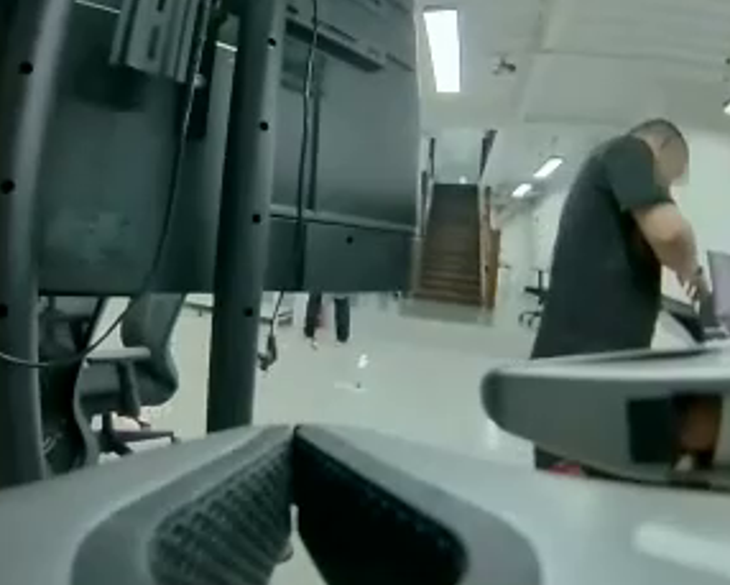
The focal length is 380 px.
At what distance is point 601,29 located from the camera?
2308 mm

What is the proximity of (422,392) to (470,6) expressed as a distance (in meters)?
2.816

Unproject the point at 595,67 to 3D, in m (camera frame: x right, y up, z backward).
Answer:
(2.123, 1.867, -2.913)

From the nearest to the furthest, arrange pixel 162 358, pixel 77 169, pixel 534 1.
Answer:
pixel 77 169
pixel 162 358
pixel 534 1

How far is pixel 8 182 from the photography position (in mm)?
190

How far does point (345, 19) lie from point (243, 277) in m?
0.385

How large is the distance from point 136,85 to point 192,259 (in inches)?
7.76

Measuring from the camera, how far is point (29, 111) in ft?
0.622

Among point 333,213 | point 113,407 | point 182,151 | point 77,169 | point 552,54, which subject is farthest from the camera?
point 552,54

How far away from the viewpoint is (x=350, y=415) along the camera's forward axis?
242.0 cm

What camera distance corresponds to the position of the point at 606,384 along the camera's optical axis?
11.4 cm

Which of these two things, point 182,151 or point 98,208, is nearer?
point 98,208

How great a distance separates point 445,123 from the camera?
414.9 centimetres

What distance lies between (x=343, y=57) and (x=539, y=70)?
3185 mm

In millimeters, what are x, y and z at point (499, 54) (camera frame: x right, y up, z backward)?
(1207, 1938, -2882)

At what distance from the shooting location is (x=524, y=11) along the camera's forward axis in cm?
226.3

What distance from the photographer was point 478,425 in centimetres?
246.6

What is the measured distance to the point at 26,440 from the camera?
22.6cm

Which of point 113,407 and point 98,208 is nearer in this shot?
point 98,208

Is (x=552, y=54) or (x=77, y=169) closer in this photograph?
(x=77, y=169)

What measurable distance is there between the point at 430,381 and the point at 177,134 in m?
3.096

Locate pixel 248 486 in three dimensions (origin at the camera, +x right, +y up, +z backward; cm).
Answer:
(-2.7, -4.9, -8.9)

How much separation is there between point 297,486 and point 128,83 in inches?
15.50
